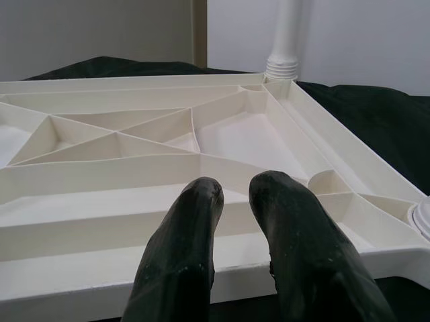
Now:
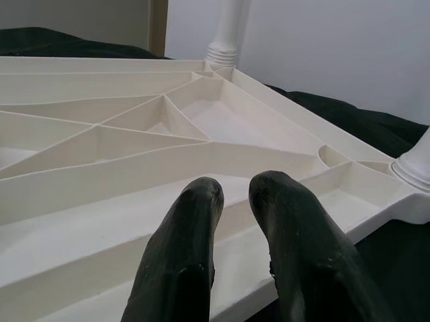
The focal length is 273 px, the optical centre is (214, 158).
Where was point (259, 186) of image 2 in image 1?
on the gripper
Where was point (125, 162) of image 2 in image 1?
[166, 175]
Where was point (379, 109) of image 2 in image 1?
out of view
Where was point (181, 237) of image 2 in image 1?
on the gripper
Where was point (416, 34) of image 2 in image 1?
out of view
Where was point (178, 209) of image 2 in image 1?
on the gripper
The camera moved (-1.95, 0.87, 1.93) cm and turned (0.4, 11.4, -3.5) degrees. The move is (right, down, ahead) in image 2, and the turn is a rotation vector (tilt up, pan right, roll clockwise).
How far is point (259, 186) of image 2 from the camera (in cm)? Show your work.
In image 1: it moves with the camera, so can't triangulate
Estimated depth ~ 9.1 cm
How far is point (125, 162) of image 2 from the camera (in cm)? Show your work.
In image 1: (166, 175)
Lens distortion: small
With the camera's turn undone = (166, 175) rotated by (-0.4, -11.4, 3.5) degrees = (106, 173)
Parallax in x = 106 - 125 = -19 px
Pixels from centre = 106 - 214 = -108 px
Depth = (focal length * move right - pixels from centre * move ahead) / parallax = (273 * (-1.95) - (-108) * 1.93) / (-19) = (-532.35 - (-208.44)) / (-19) = -323.91 / (-19) = 17.0 cm
